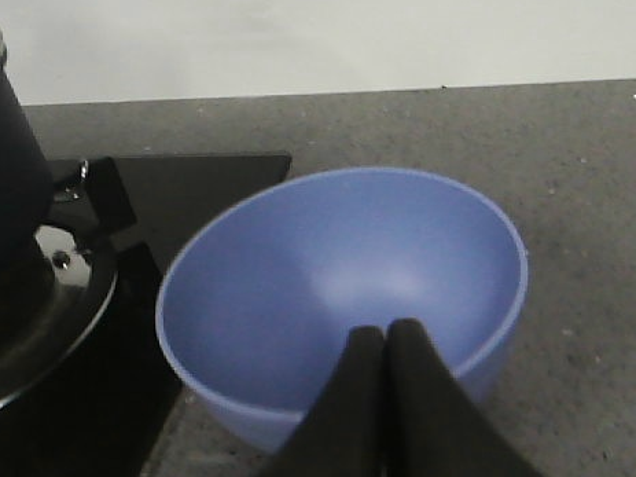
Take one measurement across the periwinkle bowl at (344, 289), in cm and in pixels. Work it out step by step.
Physical size ≈ 14.2 cm
Opposite edges: (161, 344), (527, 256)
Size in pixels = √((527 - 161)² + (344 - 256)²) = 376 px
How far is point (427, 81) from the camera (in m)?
0.57
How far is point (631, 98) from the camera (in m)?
0.49
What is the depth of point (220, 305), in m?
0.31
